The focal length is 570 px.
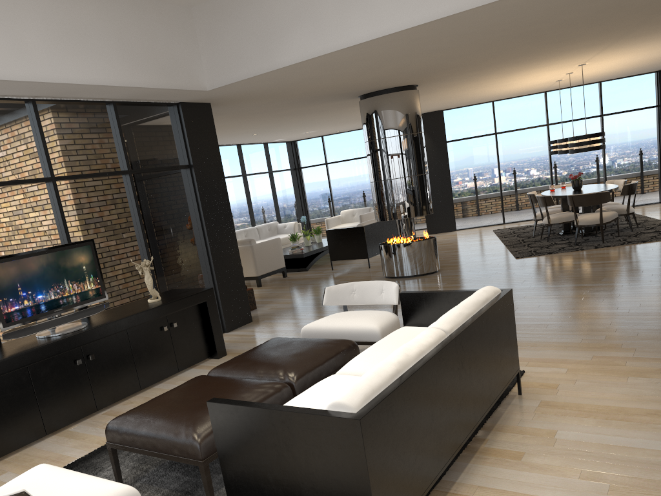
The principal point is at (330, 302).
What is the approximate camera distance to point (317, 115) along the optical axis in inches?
391

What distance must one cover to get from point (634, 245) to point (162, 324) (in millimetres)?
6806

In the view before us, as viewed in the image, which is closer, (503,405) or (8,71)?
(503,405)

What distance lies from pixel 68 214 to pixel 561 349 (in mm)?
4600

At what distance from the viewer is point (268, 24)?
5431 millimetres

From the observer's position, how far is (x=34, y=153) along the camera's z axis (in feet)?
16.9

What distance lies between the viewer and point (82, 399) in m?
4.75

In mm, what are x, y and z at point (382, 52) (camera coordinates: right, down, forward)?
(505, -2426, 5532)

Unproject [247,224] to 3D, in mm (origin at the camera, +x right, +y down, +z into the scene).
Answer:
(-1946, -1834, 13368)

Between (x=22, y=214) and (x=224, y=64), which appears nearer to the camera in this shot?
(x=22, y=214)

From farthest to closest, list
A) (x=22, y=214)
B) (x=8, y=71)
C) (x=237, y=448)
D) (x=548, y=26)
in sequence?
(x=548, y=26)
(x=22, y=214)
(x=8, y=71)
(x=237, y=448)

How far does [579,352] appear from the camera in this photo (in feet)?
14.8

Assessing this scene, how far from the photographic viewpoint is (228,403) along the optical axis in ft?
8.22

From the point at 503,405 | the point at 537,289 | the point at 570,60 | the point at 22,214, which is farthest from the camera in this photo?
the point at 570,60

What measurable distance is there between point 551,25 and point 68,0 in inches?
174

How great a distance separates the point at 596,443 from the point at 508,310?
3.13ft

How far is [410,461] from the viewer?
8.09ft

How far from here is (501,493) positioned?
2811 mm

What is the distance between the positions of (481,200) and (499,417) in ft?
33.7

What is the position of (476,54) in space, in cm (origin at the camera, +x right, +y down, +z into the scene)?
(165, -281, 647)

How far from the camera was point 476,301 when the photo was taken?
340 cm

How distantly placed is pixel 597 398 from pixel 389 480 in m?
2.01

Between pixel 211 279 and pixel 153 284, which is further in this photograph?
pixel 211 279
